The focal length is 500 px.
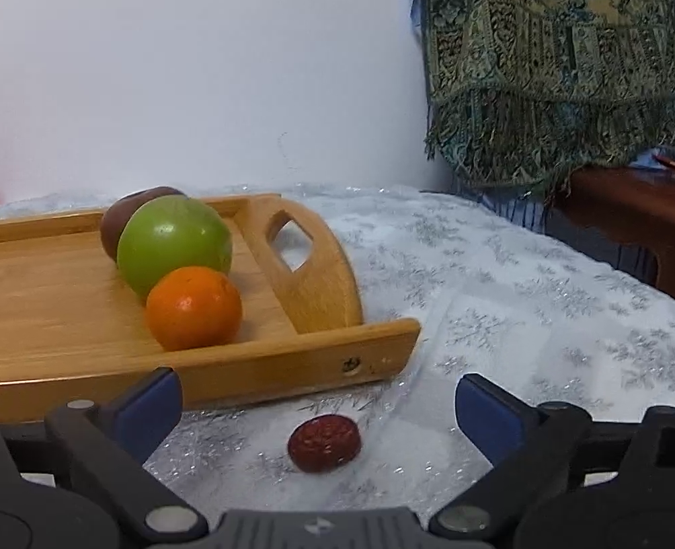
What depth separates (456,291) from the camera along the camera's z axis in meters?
0.309

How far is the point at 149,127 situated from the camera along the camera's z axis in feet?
2.215

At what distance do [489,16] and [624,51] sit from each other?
290 mm

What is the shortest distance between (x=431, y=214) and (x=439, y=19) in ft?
1.276

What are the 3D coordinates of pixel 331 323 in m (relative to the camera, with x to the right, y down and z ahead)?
(-0.003, 0.022, 0.221)

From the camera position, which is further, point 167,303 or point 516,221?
point 516,221

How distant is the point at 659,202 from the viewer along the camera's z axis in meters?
0.511

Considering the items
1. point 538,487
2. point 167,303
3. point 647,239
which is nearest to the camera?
point 538,487

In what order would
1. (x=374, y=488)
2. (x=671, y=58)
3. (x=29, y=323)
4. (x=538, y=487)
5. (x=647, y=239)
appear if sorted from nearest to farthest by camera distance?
1. (x=538, y=487)
2. (x=374, y=488)
3. (x=29, y=323)
4. (x=647, y=239)
5. (x=671, y=58)

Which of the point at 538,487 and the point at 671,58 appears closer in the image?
the point at 538,487

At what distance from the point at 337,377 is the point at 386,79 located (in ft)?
2.139

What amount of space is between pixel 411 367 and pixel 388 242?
0.178m

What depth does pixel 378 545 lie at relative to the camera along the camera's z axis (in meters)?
0.054

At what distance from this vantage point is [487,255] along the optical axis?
37.2 centimetres

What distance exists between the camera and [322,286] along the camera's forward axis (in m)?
0.245

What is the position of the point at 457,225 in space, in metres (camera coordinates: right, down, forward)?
(0.116, -0.047, 0.475)

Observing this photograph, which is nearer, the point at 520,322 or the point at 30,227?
the point at 520,322

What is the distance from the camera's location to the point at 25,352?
0.680 ft

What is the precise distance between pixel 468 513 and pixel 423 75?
0.796 meters

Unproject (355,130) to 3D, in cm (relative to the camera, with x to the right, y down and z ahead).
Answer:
(3.0, -22.5, 76.4)

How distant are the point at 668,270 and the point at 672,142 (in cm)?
42.9

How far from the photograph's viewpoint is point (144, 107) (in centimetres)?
66.2

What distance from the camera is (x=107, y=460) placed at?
7.0 cm
